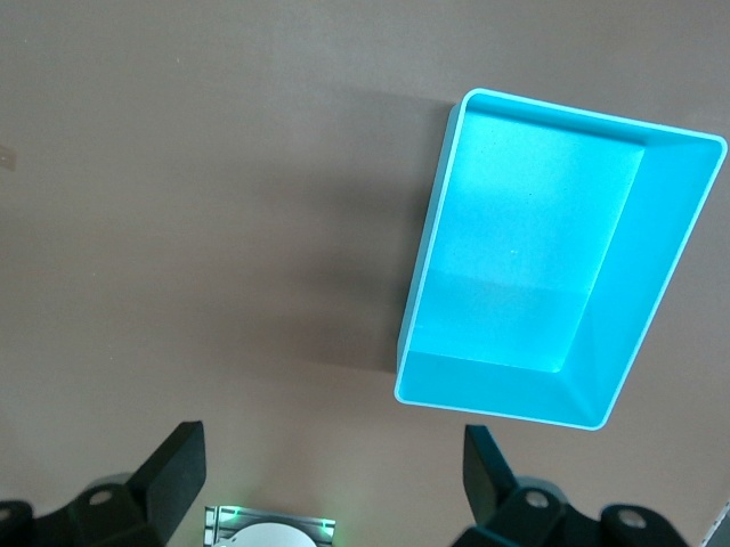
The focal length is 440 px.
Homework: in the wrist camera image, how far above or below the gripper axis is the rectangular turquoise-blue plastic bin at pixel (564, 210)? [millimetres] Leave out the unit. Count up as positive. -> 94
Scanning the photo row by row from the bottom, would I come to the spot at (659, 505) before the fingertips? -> yes
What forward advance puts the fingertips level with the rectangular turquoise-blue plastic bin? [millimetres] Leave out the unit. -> 351
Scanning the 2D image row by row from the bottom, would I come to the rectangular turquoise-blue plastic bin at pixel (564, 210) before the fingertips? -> no
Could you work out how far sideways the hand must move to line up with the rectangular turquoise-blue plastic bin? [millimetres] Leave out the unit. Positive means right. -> 239
